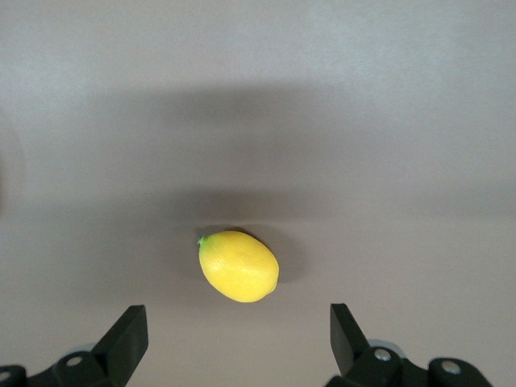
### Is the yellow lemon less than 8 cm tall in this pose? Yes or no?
yes

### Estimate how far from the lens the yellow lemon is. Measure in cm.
28.5 cm

